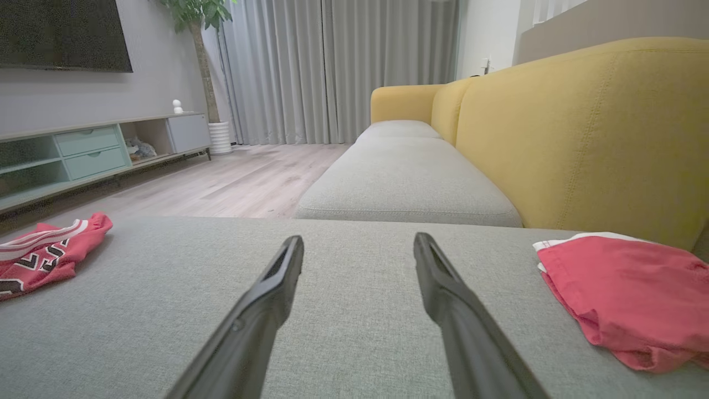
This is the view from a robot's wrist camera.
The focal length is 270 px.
Prompt: Tell me whether point (110, 254) is closer to the camera than point (335, 215).
Response: yes

Prompt: Pick the nearer of point (175, 37) and point (436, 231).
Response: Point (436, 231) is nearer the lens.

Prompt: What's the distance from my viewpoint to point (180, 341)?
Response: That's 24.6 cm.

Prompt: Tell me how far into the scene point (216, 355) sits, measured from the camera.
Response: Maybe 6.2 cm.

Prompt: Please report the distance between the lens and point (378, 323).
Response: I'd estimate 25.5 cm.

Prompt: How far are point (378, 323) and point (335, 215) from each other?
Response: Somewhere around 42.5 cm.

